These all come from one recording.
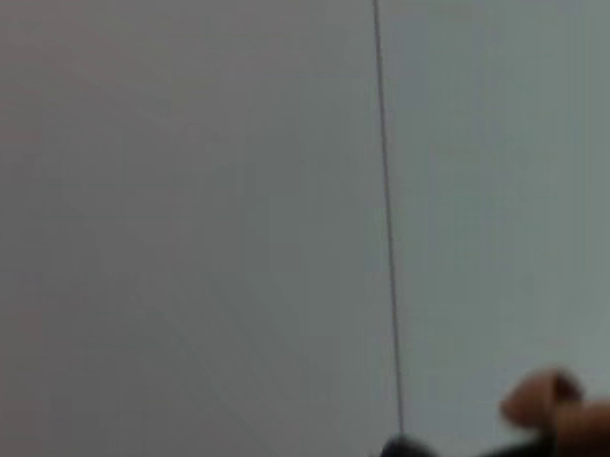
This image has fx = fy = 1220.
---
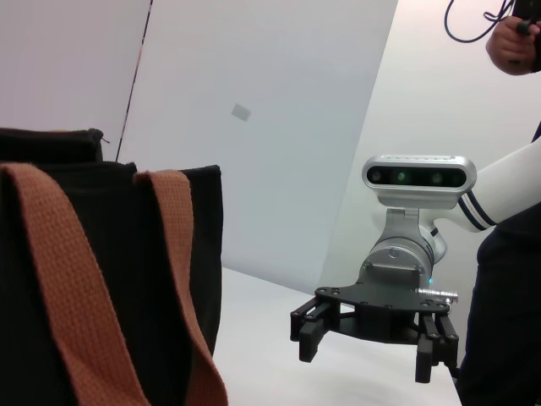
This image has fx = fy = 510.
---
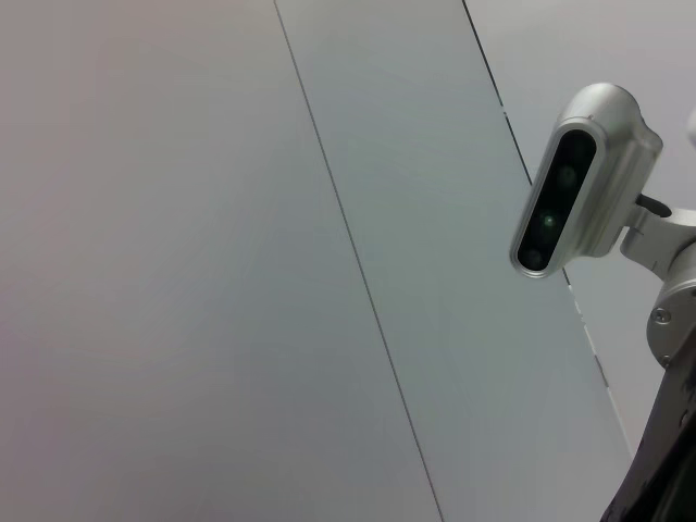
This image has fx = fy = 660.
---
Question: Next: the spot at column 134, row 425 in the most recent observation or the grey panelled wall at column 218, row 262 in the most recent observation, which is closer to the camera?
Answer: spot at column 134, row 425 in the most recent observation

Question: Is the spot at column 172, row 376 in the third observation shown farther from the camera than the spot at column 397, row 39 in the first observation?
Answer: no

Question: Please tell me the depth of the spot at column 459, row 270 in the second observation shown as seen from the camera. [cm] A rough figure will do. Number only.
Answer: 194

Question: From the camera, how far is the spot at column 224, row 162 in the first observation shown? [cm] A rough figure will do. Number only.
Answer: 50

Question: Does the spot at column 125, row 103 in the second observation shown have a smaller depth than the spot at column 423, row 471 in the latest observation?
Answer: no

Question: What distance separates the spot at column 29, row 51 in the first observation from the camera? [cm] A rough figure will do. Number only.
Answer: 42

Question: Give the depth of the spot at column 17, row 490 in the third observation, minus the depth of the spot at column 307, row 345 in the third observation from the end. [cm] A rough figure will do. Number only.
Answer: -20

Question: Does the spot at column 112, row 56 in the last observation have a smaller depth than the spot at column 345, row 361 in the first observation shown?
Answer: yes

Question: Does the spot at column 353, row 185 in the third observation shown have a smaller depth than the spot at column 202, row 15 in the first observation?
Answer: no

